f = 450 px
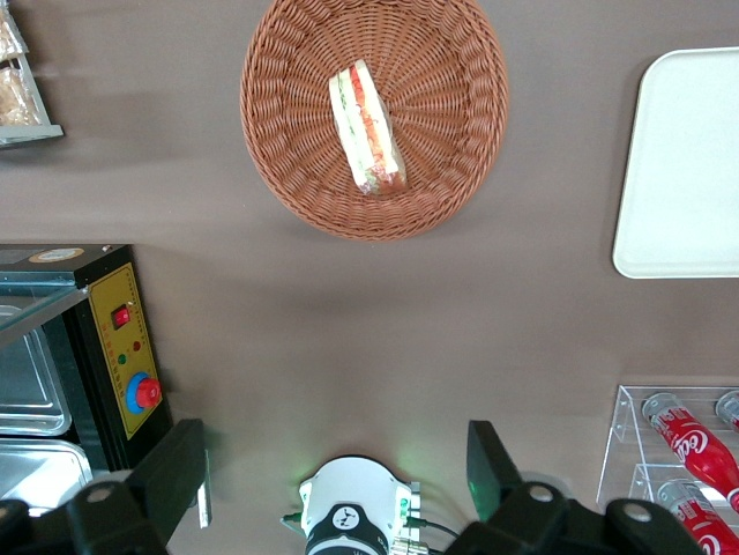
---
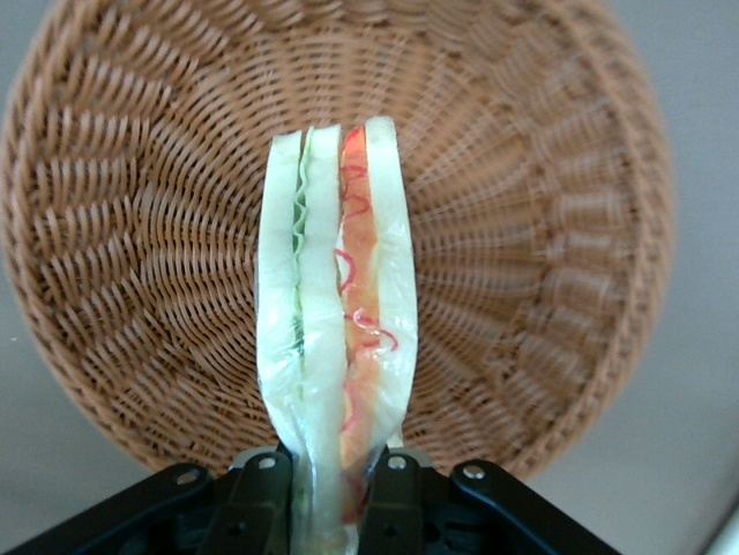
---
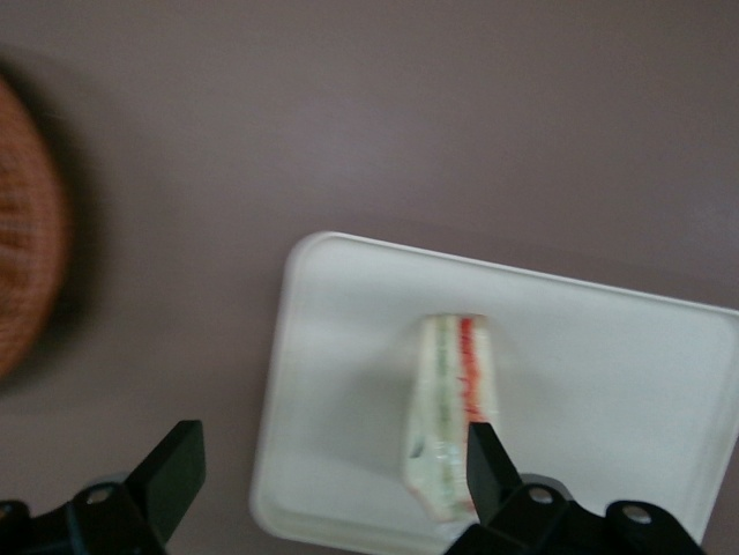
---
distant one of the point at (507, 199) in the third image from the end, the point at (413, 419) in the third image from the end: point at (413, 419) in the third image from the end
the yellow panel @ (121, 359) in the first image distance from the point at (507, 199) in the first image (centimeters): 54.6
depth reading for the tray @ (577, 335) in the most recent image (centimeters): 35.7
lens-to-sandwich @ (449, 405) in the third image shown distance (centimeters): 30.1
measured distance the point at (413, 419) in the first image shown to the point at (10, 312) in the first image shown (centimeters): 55.3
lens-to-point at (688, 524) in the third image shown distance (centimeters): 37.8
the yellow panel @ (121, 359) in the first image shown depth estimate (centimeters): 59.6
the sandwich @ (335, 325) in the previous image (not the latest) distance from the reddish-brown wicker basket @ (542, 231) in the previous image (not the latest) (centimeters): 13.9
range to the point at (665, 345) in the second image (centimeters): 26.3
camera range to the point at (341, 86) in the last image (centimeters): 33.4
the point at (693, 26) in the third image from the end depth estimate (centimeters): 47.8
